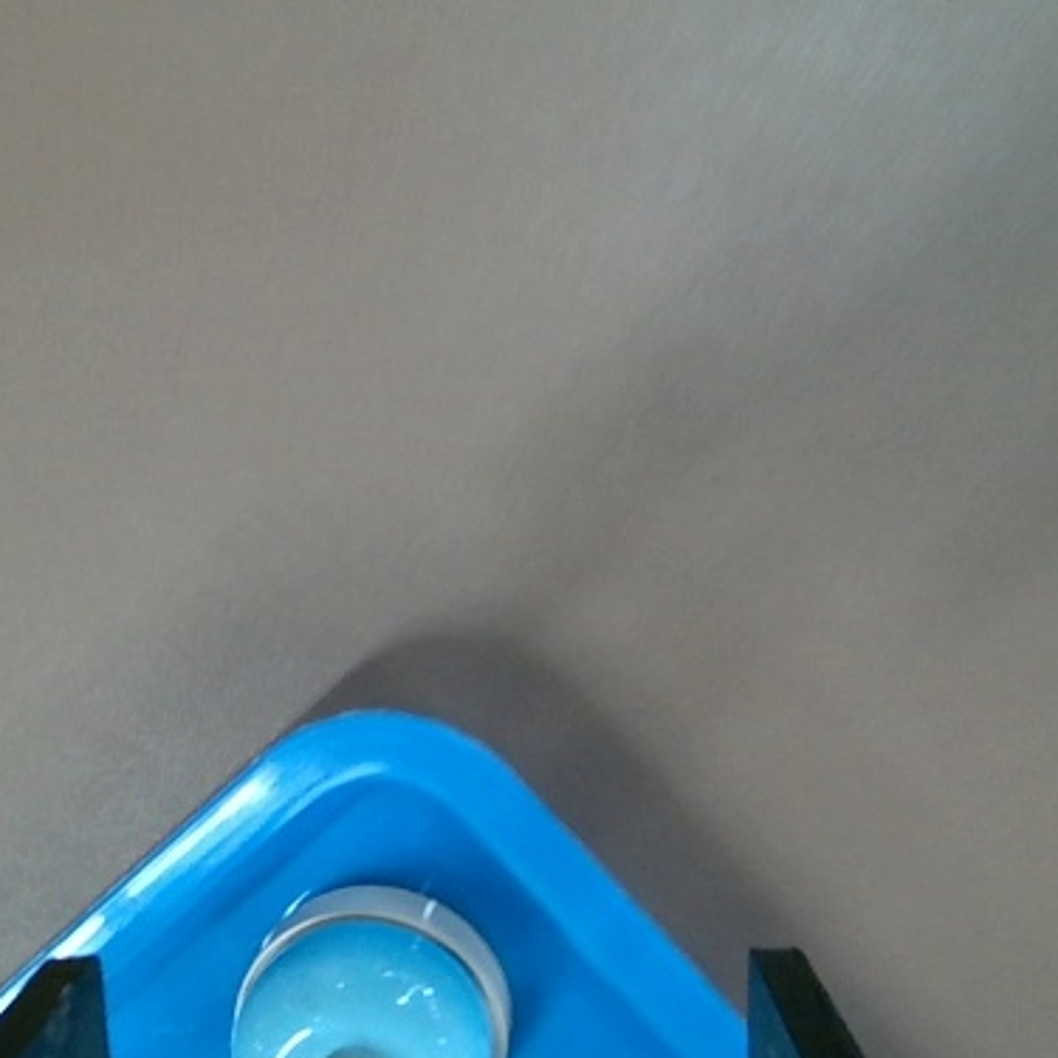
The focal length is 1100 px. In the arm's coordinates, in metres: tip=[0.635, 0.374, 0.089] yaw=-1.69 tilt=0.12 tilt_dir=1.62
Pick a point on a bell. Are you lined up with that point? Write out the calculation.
Bell: at (371, 1022)
Spot straight below the gripper: (478, 822)
Error right in the picture ~ -0.024 m
Error up in the picture ~ -0.044 m
Picture right, in the arm's axes = (cos(yaw), sin(yaw)) = (cos(-1.69), sin(-1.69)) = (-0.119, -0.993)
Picture up, in the arm's axes = (-sin(yaw), cos(yaw)) = (0.993, -0.119)
Move = error right * picture right + error up * picture up = -0.024 * (-0.119, -0.993) + (-0.044) * (0.993, -0.119) = (-0.041, 0.029) m
Target = tip + move = (0.635, 0.374) + (-0.041, 0.029) = (0.594, 0.403) m
Distance to move = sqrt((-0.041)**2 + 0.029**2) = 0.050 m
Lined up (within 0.02 m)? 0.050 >= 0.02, so no
